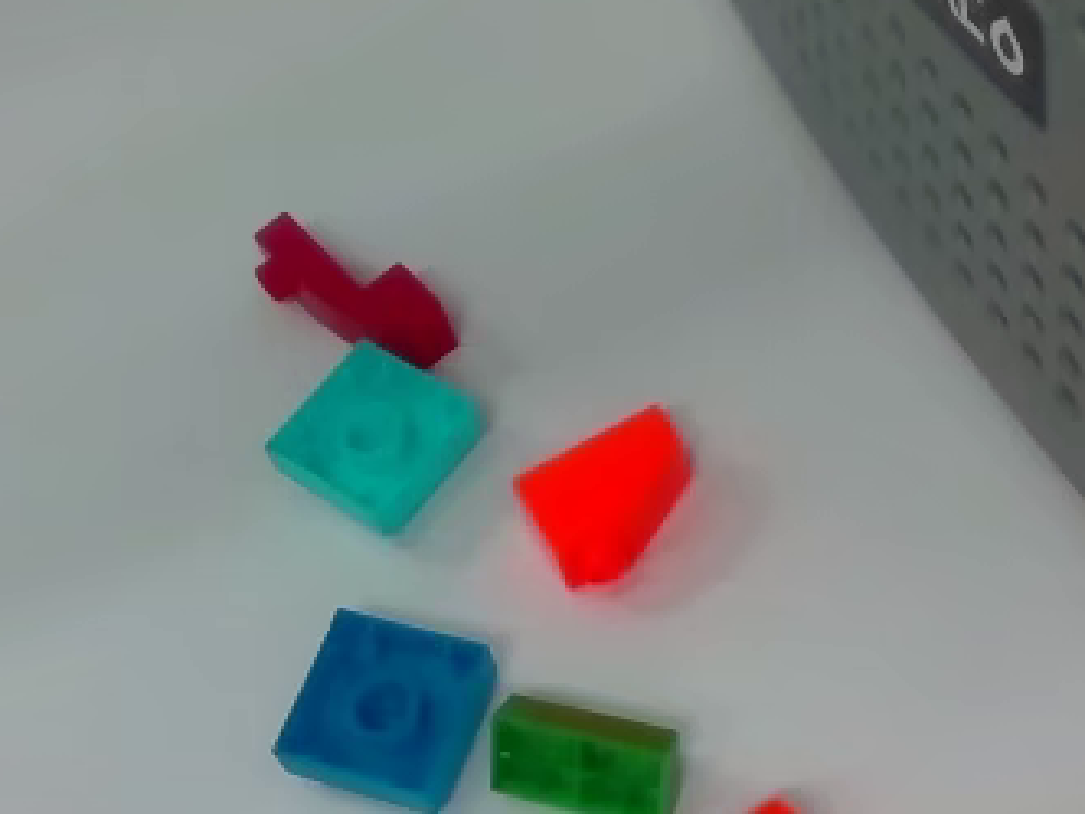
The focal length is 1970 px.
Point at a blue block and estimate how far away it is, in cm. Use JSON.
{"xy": [390, 704], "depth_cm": 36.0}
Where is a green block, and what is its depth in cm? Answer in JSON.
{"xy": [560, 753], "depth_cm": 34.6}
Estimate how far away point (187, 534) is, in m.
0.406
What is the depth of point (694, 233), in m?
0.412
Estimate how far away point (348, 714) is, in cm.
36.1
